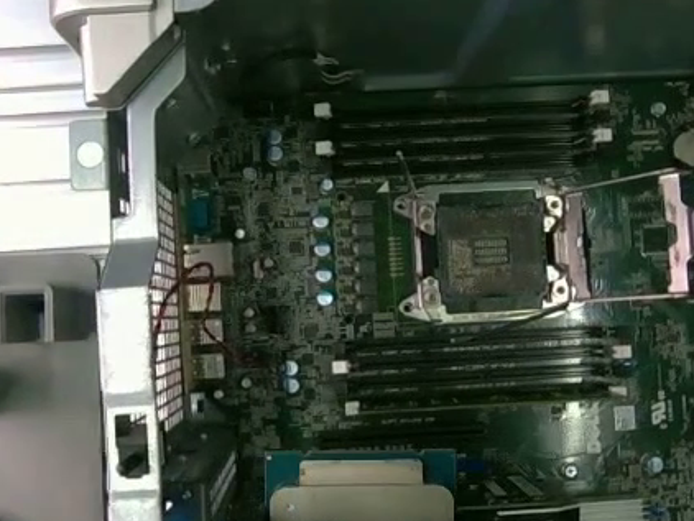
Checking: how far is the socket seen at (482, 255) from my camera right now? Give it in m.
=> ~0.357 meters.
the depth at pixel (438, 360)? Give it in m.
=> ~0.351 meters.
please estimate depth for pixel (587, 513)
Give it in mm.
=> ~343 millimeters.
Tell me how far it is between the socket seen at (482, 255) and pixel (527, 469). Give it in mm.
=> ~118 millimeters.
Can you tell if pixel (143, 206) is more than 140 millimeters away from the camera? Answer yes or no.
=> Yes.
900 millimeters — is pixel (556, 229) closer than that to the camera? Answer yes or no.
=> Yes.
